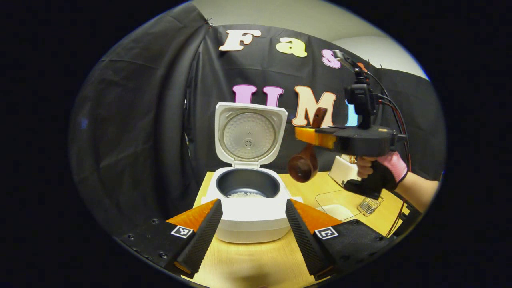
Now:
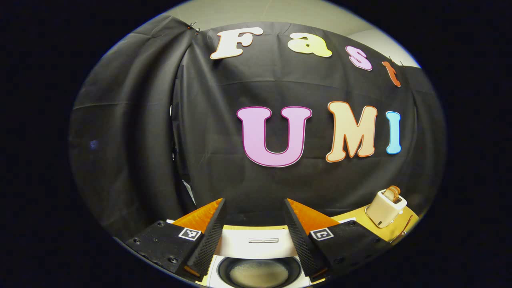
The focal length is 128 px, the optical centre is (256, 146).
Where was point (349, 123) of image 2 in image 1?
[310, 101]
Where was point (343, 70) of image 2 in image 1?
[312, 66]
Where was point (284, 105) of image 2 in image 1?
[265, 85]
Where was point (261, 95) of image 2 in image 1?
[251, 78]
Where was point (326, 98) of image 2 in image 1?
[295, 83]
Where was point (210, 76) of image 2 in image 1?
[216, 61]
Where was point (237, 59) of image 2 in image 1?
[238, 52]
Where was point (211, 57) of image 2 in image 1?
[219, 48]
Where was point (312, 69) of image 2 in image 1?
[289, 64]
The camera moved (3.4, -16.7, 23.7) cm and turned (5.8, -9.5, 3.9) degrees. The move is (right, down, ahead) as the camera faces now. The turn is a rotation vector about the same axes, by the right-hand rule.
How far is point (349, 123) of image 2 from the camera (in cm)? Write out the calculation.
Same point in image 1: (310, 101)
Lens distortion: too large to triangulate
Estimated depth ≈ 43.8 cm
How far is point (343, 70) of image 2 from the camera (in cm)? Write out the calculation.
Same point in image 1: (312, 66)
Lens distortion: too large to triangulate
Estimated depth ≈ 39.2 cm
